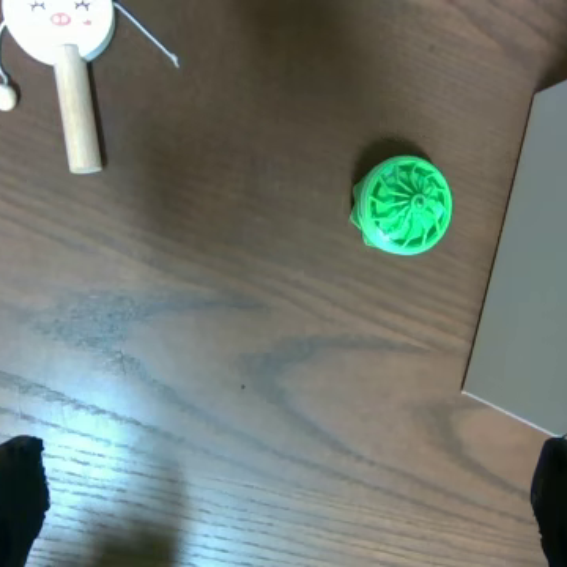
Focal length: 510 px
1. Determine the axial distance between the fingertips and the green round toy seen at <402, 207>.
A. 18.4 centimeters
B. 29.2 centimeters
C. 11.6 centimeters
A. 18.4 centimeters
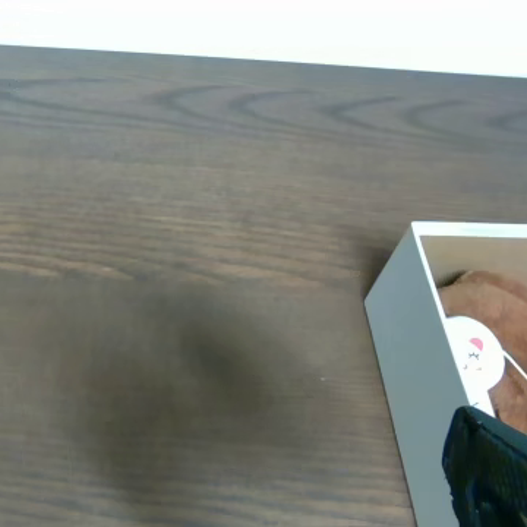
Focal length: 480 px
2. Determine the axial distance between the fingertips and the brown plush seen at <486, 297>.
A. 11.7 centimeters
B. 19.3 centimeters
B. 19.3 centimeters
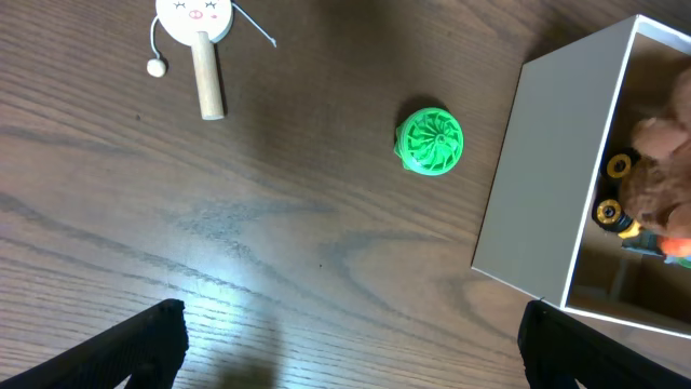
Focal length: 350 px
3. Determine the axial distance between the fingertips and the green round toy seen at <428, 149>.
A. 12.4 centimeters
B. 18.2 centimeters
B. 18.2 centimeters
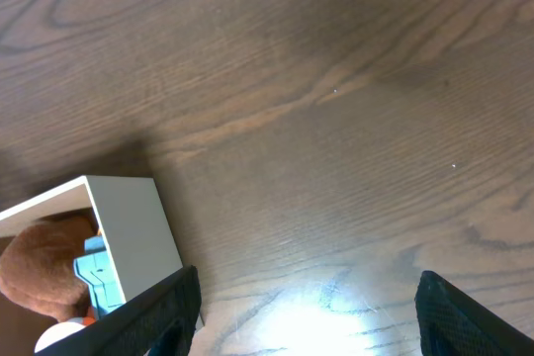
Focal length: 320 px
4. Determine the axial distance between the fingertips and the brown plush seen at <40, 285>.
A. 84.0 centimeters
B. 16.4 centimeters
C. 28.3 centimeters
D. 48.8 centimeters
B. 16.4 centimeters
